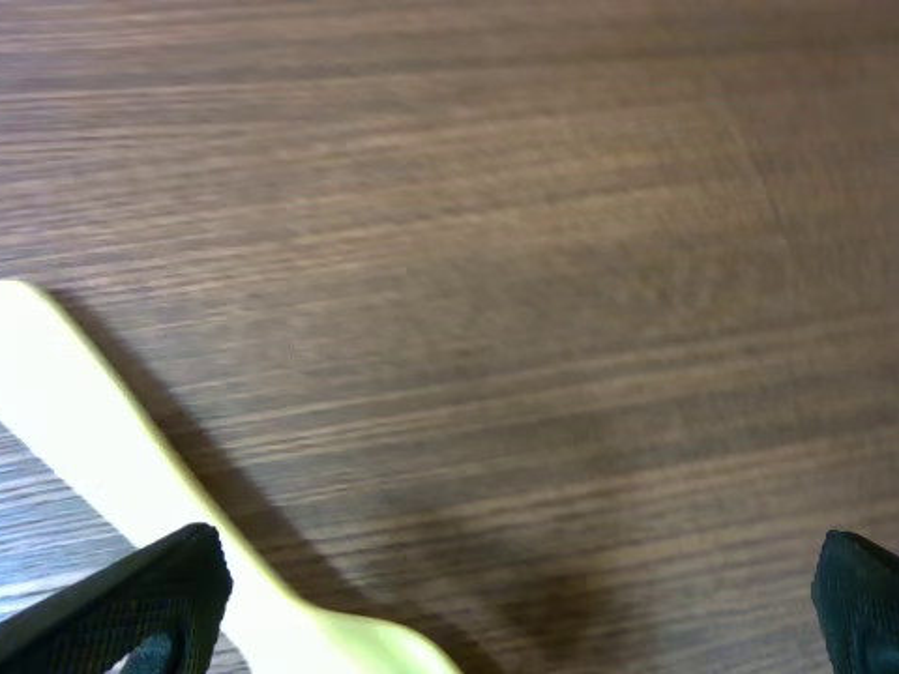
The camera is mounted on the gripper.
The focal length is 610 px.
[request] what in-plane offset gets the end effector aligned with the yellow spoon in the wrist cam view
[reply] left by 0.11 meters, up by 0.01 meters
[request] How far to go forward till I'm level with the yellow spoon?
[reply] 0.05 meters
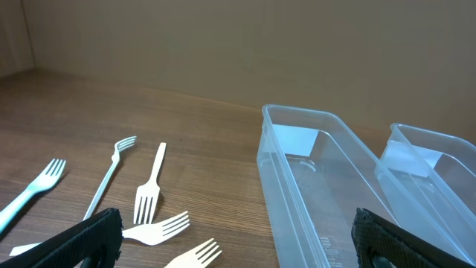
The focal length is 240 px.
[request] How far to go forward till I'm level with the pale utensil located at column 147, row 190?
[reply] 0.18 meters
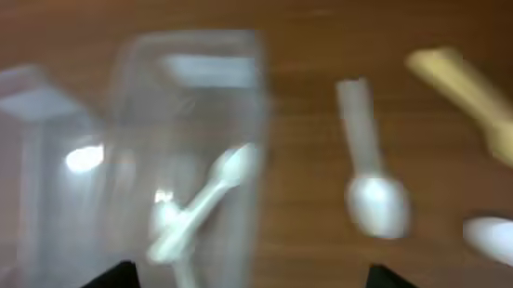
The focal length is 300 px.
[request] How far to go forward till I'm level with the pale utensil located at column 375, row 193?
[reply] 0.19 meters
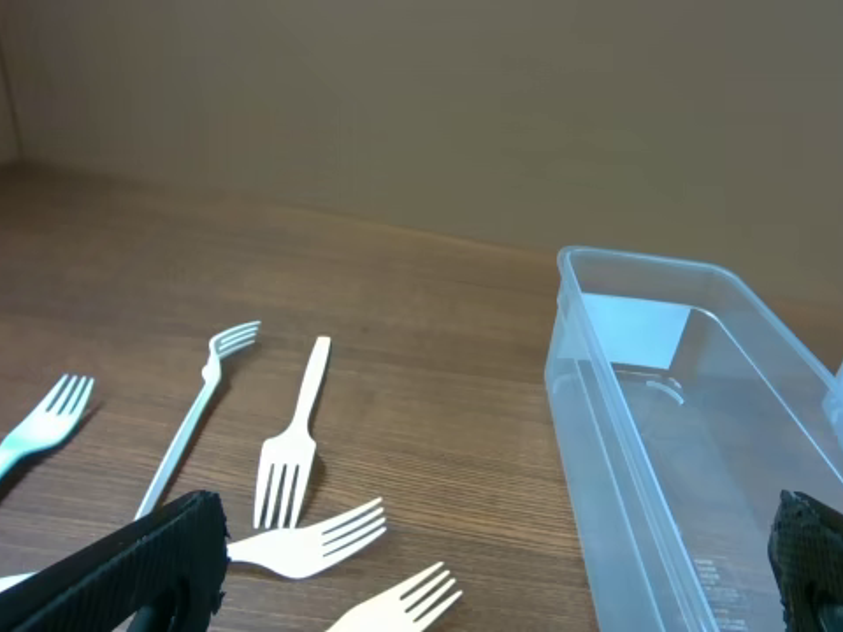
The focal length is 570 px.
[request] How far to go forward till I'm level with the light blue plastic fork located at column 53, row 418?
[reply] 0.18 meters
